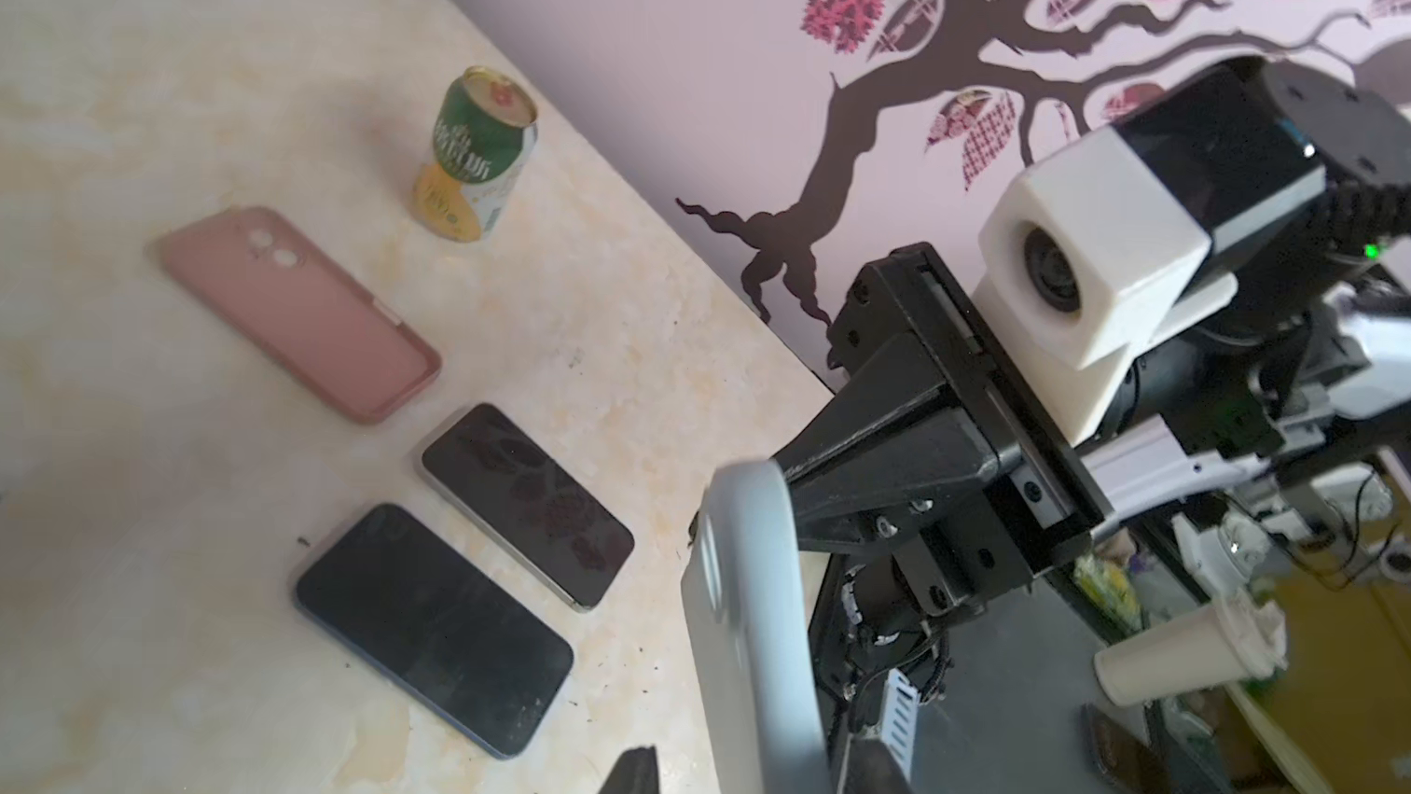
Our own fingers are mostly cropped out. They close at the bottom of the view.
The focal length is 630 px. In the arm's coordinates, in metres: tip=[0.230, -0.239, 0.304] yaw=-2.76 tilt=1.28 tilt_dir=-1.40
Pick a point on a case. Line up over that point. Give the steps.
Case: pixel (755, 666)
Going straight down, the gripper lands at: (745, 782)
Offset right in the image: about -0.006 m
Offset up in the image: about 0.012 m
Image right, in the arm's axes = (cos(yaw), sin(yaw)) = (cos(-2.76), sin(-2.76)) = (-0.928, -0.372)
Image up, in the arm's axes = (-sin(yaw), cos(yaw)) = (0.372, -0.928)
Move = offset right * image right + offset up * image up = -0.006 * (-0.928, -0.372) + 0.012 * (0.372, -0.928) = (0.010, -0.009) m
Goal = tip + move = (0.230, -0.239) + (0.010, -0.009) = (0.240, -0.248) m
Length of the move = sqrt(0.010^2 + (-0.009)^2) = 0.013 m
Already lined up (within 0.02 m)? 0.013 < 0.02, so yes
